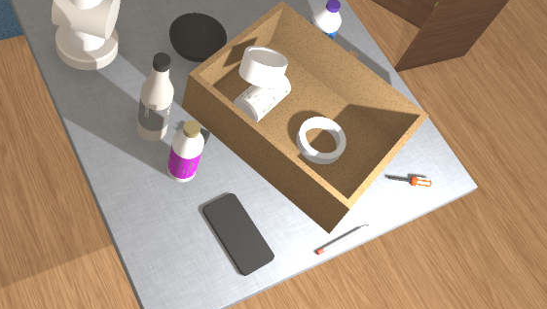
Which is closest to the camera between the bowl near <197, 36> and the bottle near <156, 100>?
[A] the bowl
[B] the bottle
[B] the bottle
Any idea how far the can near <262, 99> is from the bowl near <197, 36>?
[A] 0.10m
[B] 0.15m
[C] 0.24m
[C] 0.24m
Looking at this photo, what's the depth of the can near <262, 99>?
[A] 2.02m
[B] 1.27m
[B] 1.27m
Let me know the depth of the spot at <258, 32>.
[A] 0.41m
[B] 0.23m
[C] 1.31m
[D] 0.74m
[C] 1.31m
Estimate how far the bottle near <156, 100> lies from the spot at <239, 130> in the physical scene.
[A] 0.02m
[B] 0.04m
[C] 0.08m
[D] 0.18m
[D] 0.18m
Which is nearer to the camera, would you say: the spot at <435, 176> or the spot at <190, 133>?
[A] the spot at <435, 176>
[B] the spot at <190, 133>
[B] the spot at <190, 133>
